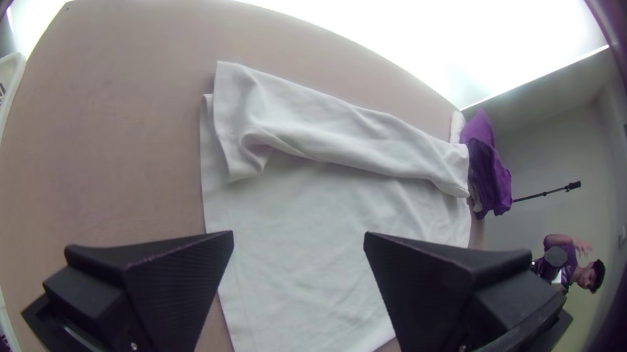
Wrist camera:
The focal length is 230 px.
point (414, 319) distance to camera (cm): 6.2
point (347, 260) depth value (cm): 26.2
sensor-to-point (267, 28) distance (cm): 28.7
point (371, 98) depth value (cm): 36.6
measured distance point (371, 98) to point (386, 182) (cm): 15.3
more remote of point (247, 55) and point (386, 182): point (386, 182)
